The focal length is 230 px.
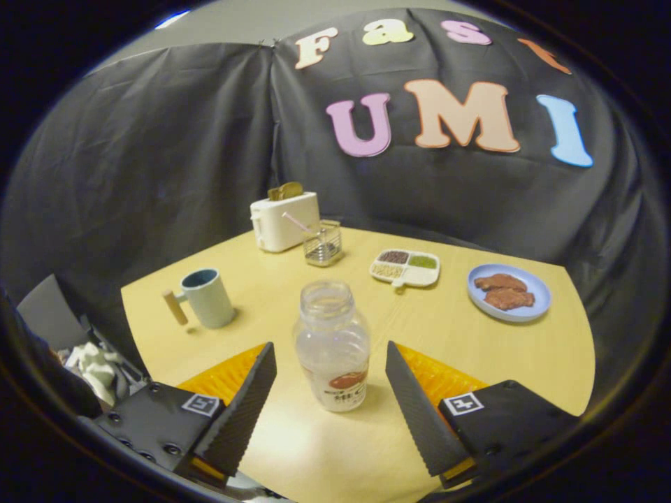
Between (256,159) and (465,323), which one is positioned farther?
(256,159)

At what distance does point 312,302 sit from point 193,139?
112.9cm

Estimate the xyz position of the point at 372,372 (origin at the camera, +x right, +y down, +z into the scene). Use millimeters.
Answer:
(49, 187, 269)

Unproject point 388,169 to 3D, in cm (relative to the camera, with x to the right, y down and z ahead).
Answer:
(19.5, -34.9, 78.1)

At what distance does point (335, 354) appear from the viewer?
14.9cm

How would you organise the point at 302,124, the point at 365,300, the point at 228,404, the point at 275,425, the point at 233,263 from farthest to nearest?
the point at 302,124 > the point at 233,263 > the point at 365,300 > the point at 275,425 > the point at 228,404

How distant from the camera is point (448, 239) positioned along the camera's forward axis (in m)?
0.751

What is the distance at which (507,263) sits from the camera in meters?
0.489

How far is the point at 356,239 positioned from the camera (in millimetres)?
718

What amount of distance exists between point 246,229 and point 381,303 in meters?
0.937

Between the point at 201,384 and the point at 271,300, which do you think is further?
the point at 271,300

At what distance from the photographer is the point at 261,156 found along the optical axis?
3.445ft

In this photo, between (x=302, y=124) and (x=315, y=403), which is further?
(x=302, y=124)

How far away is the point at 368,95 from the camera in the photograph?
2.170 feet

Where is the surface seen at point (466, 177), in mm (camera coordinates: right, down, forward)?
(413, -276, 608)

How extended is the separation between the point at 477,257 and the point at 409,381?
568 millimetres

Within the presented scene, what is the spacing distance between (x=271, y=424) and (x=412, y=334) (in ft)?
0.856

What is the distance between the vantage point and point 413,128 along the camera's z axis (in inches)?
25.09

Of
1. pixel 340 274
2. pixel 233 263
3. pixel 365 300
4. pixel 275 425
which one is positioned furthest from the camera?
pixel 233 263

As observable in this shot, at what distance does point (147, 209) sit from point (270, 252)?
67.3cm

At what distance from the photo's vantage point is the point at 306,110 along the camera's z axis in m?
0.865

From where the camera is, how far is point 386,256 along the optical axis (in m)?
0.548

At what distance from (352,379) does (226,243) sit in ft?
2.737
